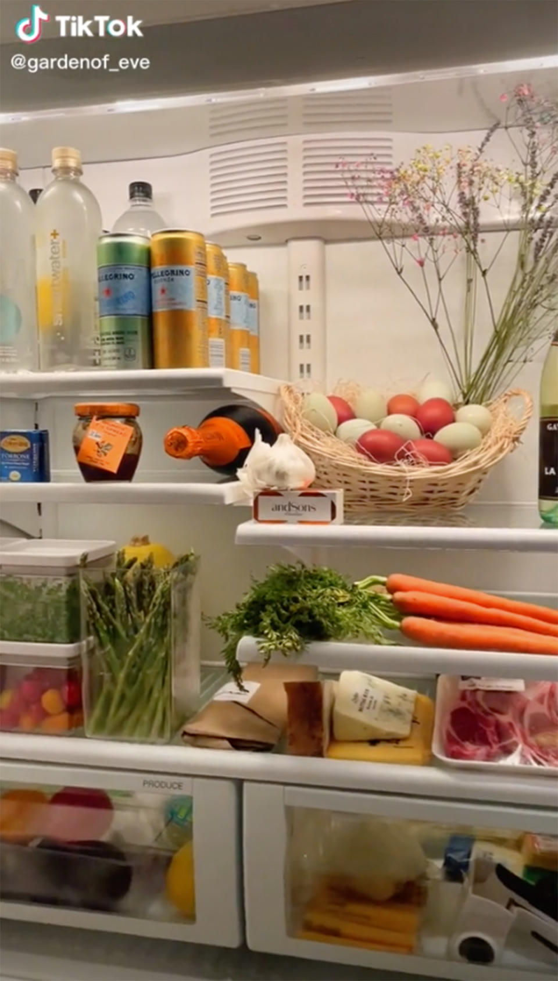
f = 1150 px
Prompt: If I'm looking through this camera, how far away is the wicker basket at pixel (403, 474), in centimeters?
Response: 118.0 centimeters

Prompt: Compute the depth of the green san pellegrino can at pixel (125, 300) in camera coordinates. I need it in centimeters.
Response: 120.5 centimeters

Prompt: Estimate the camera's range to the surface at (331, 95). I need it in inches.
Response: 52.4 inches

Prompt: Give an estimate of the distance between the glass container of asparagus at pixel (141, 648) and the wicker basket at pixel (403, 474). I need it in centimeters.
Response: 33.4 centimeters

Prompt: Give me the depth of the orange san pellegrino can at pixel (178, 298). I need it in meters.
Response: 1.195 meters

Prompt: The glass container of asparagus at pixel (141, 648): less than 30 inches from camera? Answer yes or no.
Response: no

